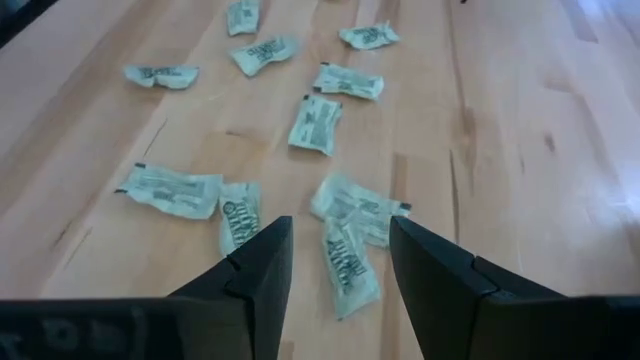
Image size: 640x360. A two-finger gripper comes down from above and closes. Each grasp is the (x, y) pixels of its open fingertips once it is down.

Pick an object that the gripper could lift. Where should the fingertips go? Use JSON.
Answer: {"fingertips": [[151, 106], [162, 57]]}

